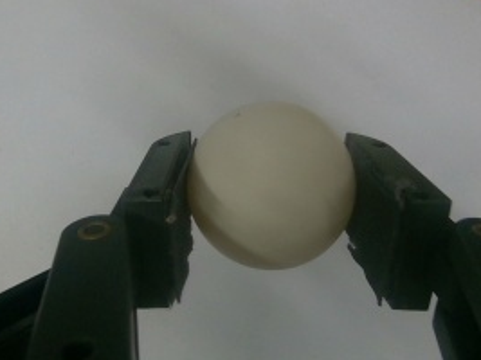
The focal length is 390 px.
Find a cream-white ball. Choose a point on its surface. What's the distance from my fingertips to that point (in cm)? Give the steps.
Where the fingertips would meet: pixel (259, 166), depth ≈ 11.2 cm
Cream-white ball: pixel (271, 186), depth ≈ 8.3 cm
Forward = object depth − fingertip depth = 8.3 − 11.2 = -2.9 cm
Right of the fingertips ≈ 0.0 cm
Down from the fingertips ≈ 0.3 cm
Total distance = √(forward² + right² + down²) = √((-2.9)² + 0.0² + 0.3²) = 2.9 cm
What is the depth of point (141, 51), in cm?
21.7
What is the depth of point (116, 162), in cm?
20.2
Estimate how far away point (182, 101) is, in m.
0.213
